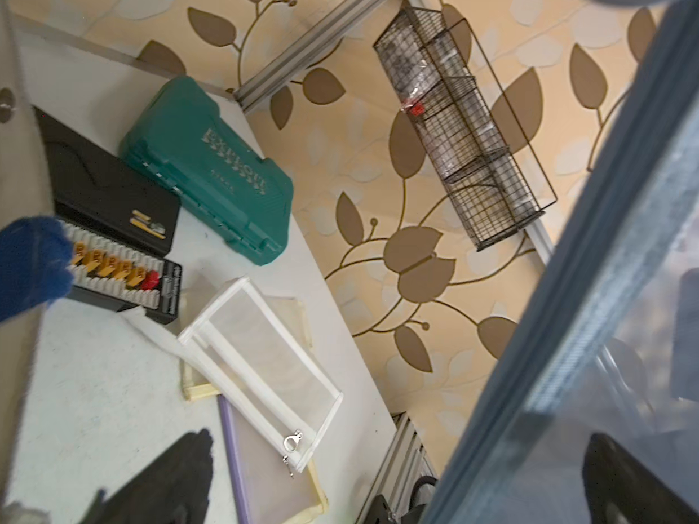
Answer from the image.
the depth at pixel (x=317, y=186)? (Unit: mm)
816 millimetres.
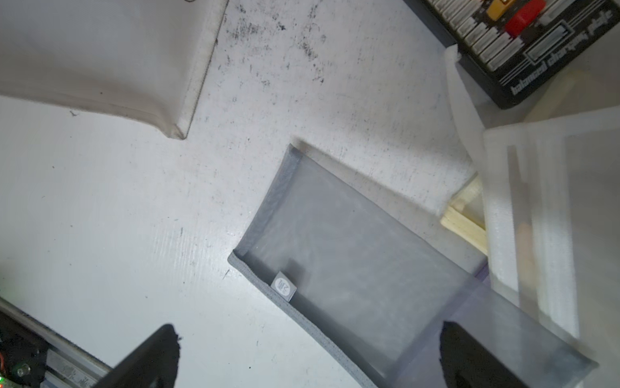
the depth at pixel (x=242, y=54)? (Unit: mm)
233 millimetres.
